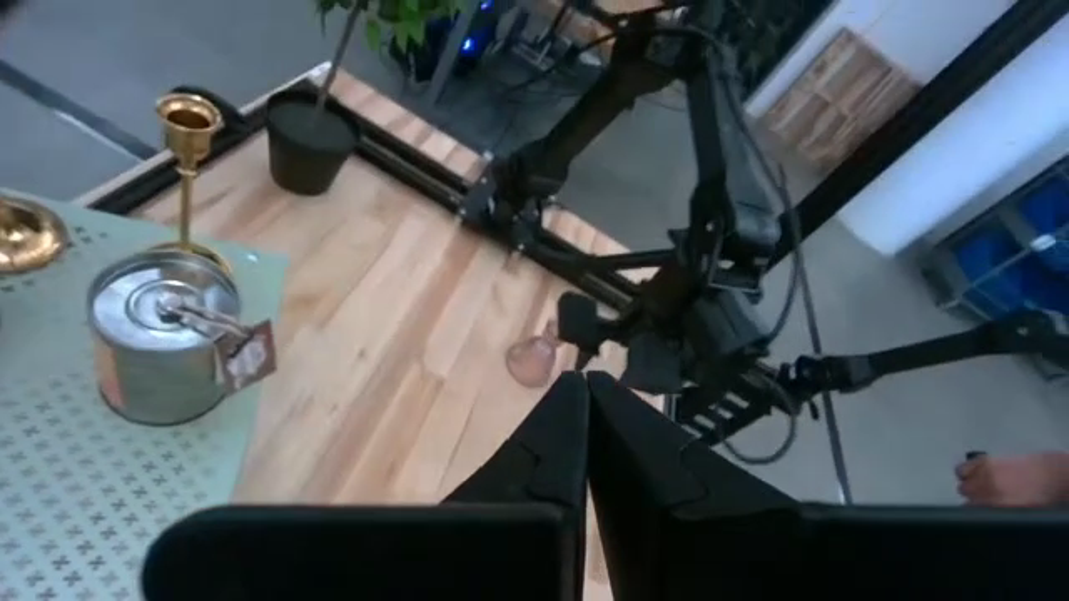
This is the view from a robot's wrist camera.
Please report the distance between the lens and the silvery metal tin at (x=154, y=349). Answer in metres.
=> I'd say 0.285 m.
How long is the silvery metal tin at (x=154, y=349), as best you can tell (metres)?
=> I'd put the silvery metal tin at (x=154, y=349) at 0.112 m.
